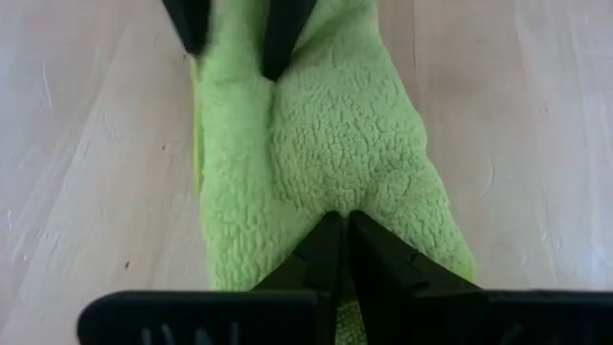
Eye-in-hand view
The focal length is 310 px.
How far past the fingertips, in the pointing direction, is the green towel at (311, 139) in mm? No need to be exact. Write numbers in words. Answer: Sixteen millimetres
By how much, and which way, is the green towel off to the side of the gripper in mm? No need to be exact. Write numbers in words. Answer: Nine millimetres left
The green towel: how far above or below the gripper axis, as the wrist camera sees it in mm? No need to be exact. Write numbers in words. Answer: Twenty-nine millimetres up
